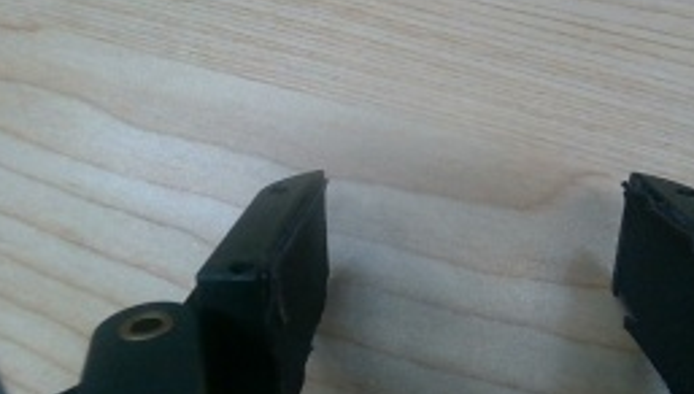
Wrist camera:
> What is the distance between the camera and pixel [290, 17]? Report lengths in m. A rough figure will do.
0.15
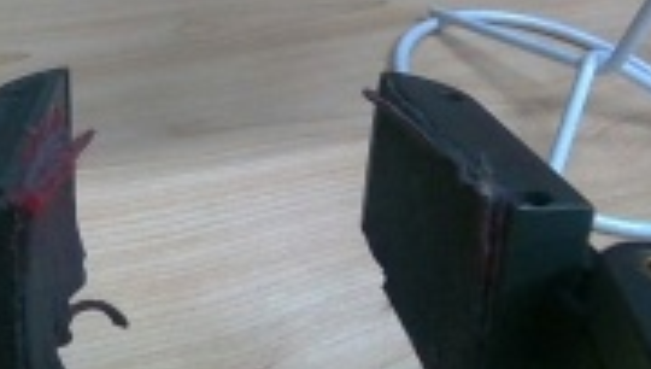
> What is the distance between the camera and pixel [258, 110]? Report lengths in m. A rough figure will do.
0.29
